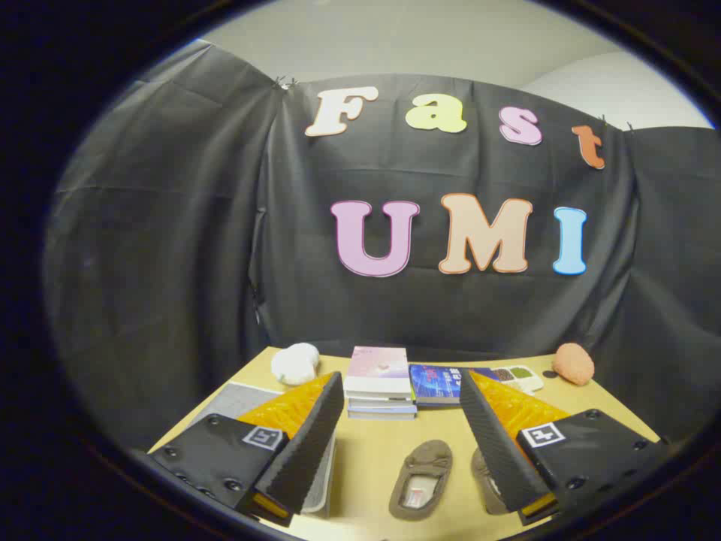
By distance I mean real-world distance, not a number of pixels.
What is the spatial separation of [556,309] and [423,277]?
0.58 meters

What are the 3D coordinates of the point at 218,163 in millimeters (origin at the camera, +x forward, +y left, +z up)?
(707, 541, 441)

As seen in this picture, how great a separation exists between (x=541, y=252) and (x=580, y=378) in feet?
1.81

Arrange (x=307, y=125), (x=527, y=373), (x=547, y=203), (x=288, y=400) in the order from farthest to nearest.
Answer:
(x=307, y=125) → (x=547, y=203) → (x=527, y=373) → (x=288, y=400)

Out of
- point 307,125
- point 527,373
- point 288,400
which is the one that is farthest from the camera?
point 307,125

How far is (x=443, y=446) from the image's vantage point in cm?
32.0

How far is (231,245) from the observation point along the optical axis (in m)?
0.87

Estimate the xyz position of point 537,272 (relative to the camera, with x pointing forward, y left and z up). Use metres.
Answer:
(0.752, -0.656, -0.002)

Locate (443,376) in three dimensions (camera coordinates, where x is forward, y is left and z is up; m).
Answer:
(0.565, -0.208, -0.323)

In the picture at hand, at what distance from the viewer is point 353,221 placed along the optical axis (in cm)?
86.4

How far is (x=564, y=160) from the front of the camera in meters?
0.65

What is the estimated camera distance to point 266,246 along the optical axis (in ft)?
3.08

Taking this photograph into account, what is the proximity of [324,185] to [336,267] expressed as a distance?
1.153 feet

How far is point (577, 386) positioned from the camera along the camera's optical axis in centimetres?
43.5

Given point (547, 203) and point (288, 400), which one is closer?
point (288, 400)

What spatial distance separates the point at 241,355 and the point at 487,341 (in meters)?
1.03

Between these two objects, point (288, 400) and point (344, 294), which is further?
point (344, 294)

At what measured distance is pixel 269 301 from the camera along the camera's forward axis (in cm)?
97.9

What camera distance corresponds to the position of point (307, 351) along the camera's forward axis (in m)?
0.71

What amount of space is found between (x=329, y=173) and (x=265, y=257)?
1.455 feet

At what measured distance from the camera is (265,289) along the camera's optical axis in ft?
3.17

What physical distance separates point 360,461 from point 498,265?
0.81 meters
